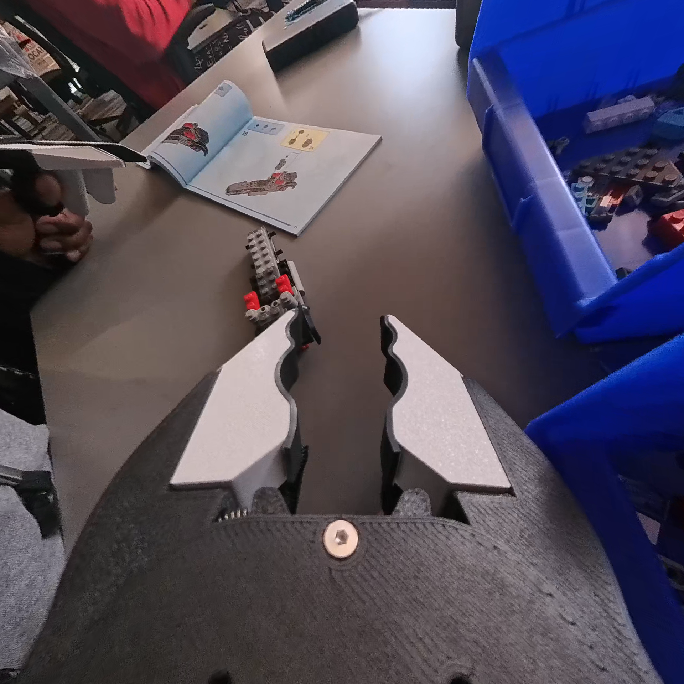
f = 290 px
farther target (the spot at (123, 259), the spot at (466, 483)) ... The spot at (123, 259).
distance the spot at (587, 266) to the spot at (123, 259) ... 39.3 centimetres.
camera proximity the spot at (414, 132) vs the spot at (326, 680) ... The spot at (326, 680).
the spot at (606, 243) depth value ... 15.8 centimetres.
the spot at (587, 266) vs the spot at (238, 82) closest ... The spot at (587, 266).
